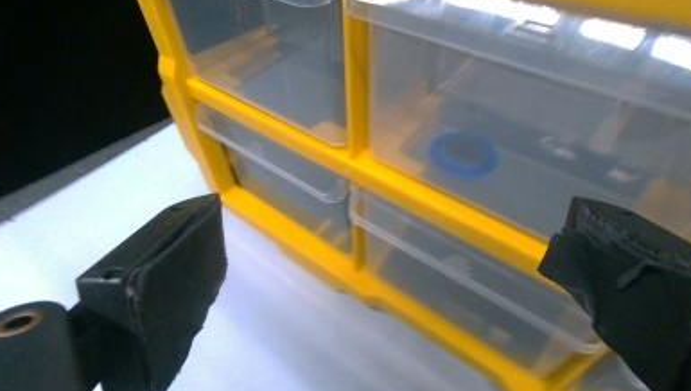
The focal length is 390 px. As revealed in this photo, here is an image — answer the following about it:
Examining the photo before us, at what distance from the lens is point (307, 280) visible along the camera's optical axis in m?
0.271

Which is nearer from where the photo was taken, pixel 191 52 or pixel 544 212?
pixel 544 212

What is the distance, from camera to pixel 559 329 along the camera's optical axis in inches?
5.74

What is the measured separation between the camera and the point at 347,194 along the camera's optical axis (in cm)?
19.2

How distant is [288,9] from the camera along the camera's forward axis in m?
0.150

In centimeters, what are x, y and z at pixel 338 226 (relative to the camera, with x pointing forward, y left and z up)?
(23.2, 0.4, -1.9)

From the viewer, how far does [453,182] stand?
5.93 inches

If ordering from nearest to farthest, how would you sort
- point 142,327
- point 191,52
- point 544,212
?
point 142,327 < point 544,212 < point 191,52

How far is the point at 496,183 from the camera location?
0.138 m

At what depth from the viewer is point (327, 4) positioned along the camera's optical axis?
13.5cm

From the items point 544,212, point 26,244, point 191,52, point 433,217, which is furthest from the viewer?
point 26,244

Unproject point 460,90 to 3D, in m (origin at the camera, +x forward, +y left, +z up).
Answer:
(0.124, -0.037, 0.034)

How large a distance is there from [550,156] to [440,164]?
0.040m

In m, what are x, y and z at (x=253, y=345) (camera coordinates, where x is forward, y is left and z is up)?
(0.243, 0.057, -0.093)

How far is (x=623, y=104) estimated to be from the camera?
96mm

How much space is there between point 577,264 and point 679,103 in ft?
0.131

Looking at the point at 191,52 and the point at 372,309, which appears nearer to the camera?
the point at 191,52

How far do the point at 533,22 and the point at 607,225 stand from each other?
0.164 ft

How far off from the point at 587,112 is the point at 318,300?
7.93 inches

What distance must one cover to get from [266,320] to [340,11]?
0.194 metres

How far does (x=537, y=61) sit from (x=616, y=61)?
16mm

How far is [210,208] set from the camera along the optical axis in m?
0.087

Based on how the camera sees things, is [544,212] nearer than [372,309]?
Yes
